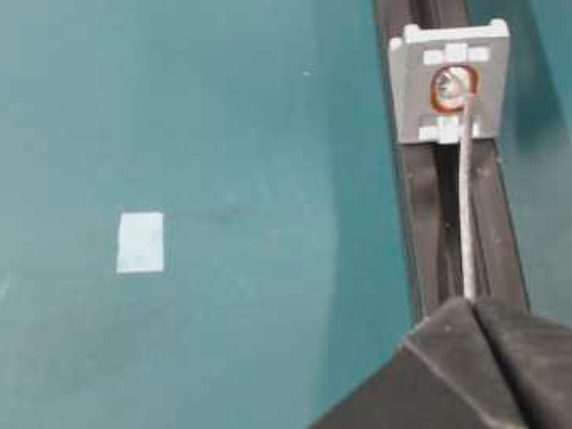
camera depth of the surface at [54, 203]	10.0 in
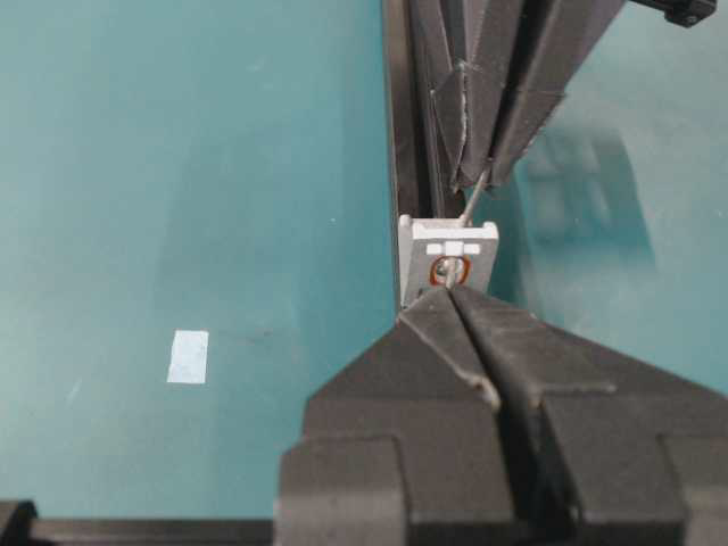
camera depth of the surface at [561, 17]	5.4 in
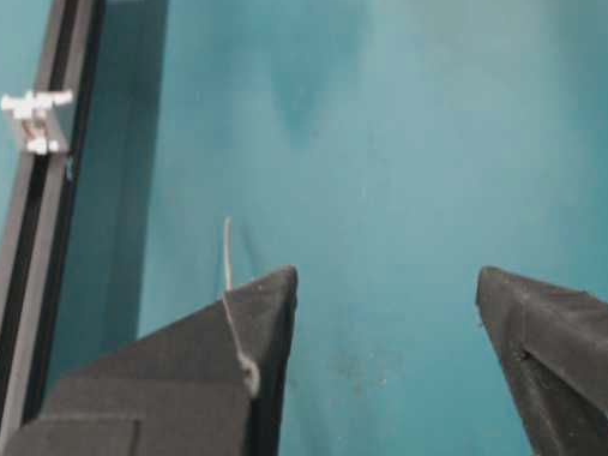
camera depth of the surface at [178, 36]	15.6 in
